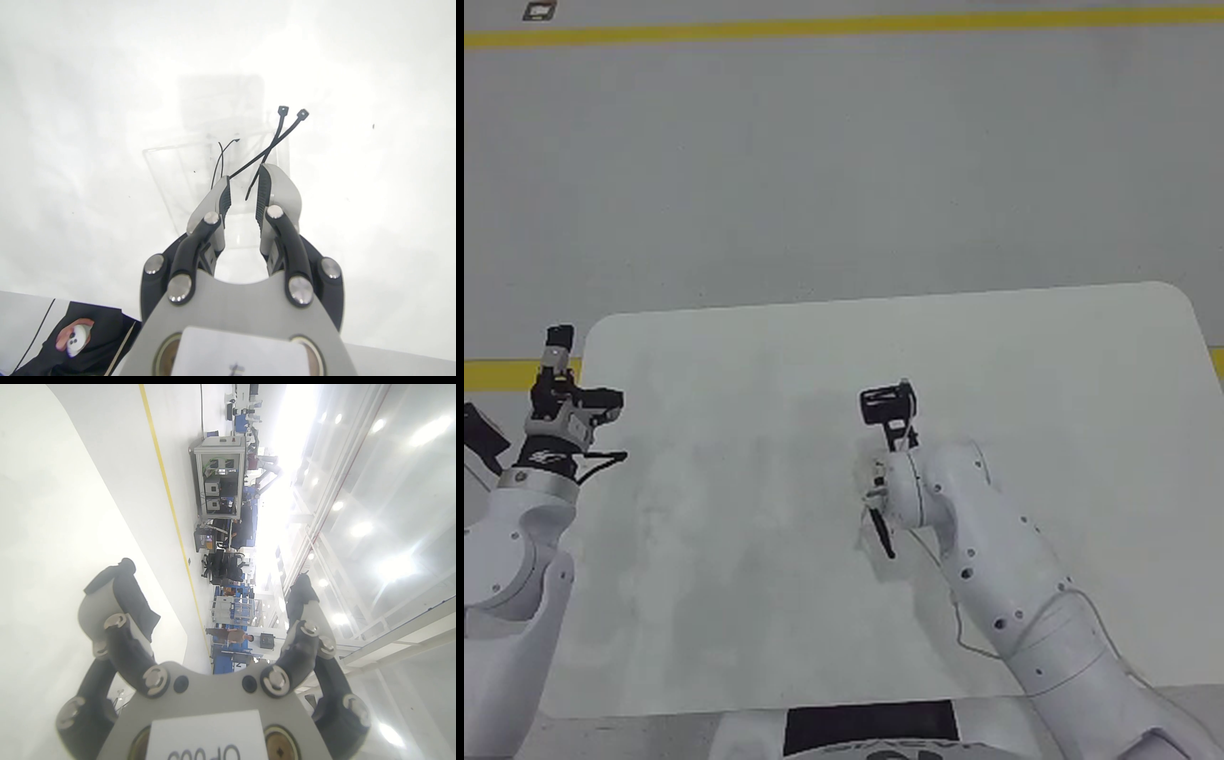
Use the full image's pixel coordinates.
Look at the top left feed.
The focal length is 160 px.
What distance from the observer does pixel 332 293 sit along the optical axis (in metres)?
0.061

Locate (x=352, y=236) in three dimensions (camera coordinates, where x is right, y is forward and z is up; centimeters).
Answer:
(12.0, 17.1, -6.6)

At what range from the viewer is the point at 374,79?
0.370ft

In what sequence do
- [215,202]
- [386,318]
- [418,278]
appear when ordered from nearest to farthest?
1. [215,202]
2. [418,278]
3. [386,318]

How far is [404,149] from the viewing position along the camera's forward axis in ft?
0.432

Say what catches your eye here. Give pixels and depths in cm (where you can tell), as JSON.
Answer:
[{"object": "clear plastic tray", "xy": [177, 177]}, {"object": "white table", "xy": [70, 106], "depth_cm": 13.1}]

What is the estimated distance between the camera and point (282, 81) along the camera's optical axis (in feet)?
0.381

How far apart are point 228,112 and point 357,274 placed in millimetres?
237

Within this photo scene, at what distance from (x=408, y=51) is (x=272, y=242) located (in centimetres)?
15.3

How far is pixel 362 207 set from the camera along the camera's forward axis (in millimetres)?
156

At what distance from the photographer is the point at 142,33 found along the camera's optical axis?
0.109 meters

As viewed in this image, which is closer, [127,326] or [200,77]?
[200,77]

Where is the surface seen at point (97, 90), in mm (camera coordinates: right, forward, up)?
(-114, 125, 67)

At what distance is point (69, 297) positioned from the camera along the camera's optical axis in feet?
0.809

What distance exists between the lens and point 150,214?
17.3 cm

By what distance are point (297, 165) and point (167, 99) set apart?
0.121 meters

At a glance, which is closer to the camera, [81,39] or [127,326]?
[81,39]

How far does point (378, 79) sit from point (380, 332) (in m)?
0.351
